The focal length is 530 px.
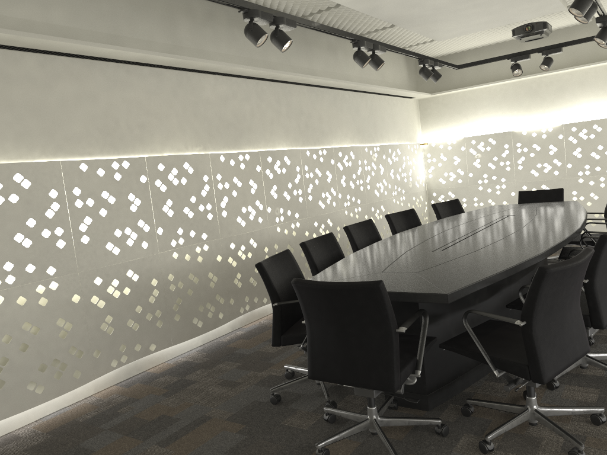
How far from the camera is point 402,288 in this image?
221 cm

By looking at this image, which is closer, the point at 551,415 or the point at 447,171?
the point at 551,415

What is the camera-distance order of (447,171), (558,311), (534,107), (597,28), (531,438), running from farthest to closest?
(447,171) > (534,107) > (597,28) > (531,438) > (558,311)

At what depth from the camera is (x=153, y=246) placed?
3.51 meters

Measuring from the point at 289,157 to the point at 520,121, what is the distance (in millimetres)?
3555

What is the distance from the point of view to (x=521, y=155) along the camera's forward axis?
261 inches

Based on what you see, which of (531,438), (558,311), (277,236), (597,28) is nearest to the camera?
(558,311)

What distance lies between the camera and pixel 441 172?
724 centimetres

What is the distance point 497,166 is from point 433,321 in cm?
487

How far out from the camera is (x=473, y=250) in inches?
113

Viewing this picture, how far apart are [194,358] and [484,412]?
2000mm

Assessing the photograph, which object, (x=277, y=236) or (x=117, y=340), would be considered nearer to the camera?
(x=117, y=340)

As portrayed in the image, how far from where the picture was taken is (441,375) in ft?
8.36

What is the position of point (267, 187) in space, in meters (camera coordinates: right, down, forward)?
(-0.31, -0.34, 4.52)

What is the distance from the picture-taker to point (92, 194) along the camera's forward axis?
317 cm

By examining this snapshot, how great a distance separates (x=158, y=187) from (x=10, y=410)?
1.57 meters

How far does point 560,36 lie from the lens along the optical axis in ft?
20.7

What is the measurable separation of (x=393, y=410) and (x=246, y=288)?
1.99 metres

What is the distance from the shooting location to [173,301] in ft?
11.9

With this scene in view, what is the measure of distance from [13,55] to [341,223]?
340 centimetres

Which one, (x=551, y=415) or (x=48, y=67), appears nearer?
(x=551, y=415)

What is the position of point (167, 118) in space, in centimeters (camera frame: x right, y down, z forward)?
(-96, -77, 373)

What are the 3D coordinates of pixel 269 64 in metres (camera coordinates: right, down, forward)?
(-0.30, -1.45, 4.70)
